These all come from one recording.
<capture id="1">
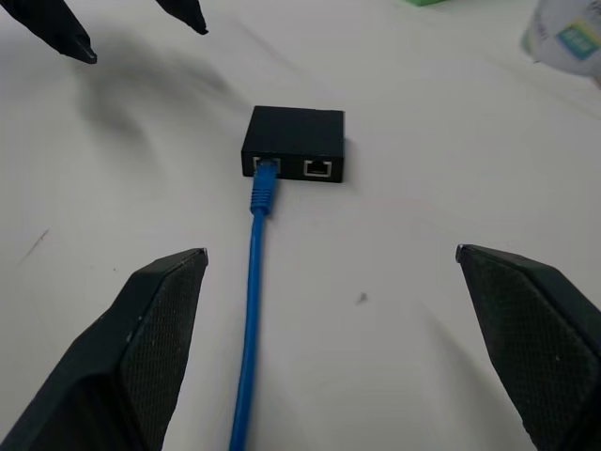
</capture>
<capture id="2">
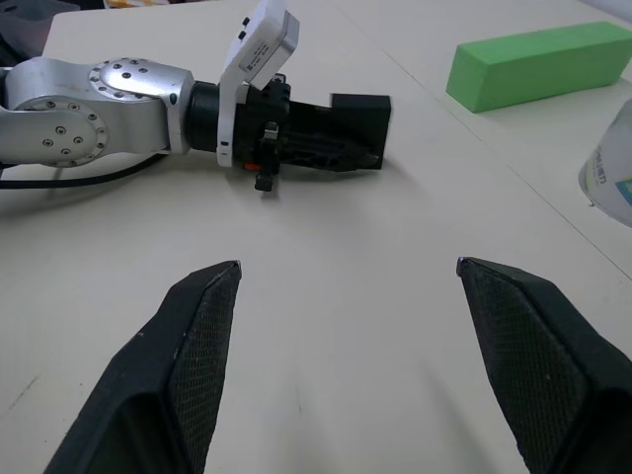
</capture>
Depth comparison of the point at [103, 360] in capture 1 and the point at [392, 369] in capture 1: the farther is the point at [392, 369] in capture 1.
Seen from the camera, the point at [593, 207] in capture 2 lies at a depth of 293 millimetres.
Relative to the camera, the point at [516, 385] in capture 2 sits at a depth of 75 millimetres.
